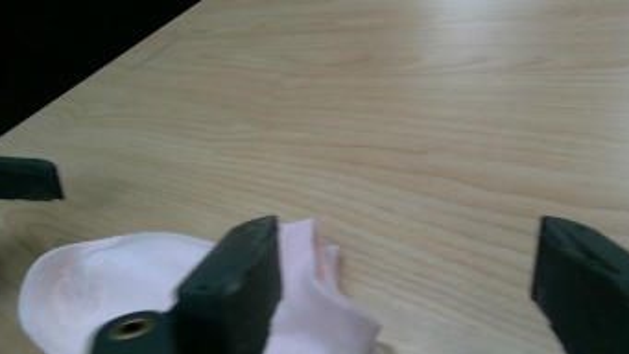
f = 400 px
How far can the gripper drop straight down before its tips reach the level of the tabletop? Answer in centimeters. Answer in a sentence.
The fingertips are 5.0 centimeters off the tabletop.
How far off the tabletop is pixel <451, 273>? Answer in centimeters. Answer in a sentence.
Pixel <451, 273> is 0.0 centimeters above the tabletop.
